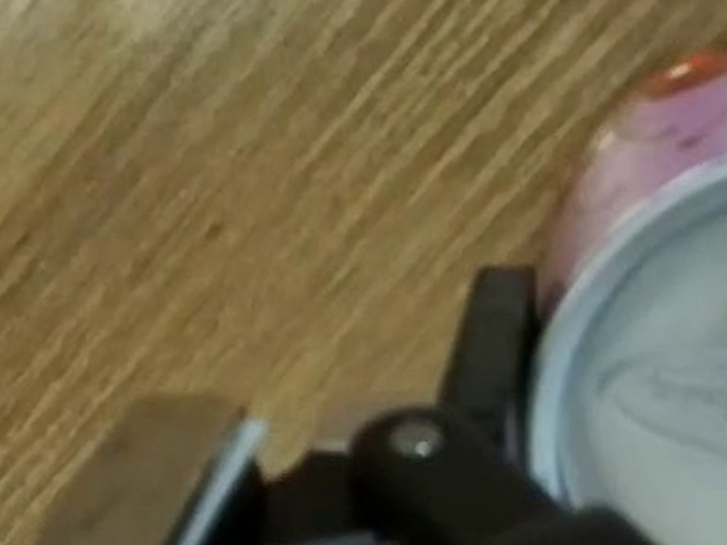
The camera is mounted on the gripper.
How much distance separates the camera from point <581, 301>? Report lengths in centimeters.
I'd say 14.3cm.

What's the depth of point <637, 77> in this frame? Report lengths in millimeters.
It's about 191mm away.

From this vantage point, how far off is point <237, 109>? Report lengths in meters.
Depth: 0.207m.

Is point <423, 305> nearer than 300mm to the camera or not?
Yes.

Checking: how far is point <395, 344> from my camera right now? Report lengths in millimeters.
Close to 214mm.

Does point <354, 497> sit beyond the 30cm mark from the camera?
No.

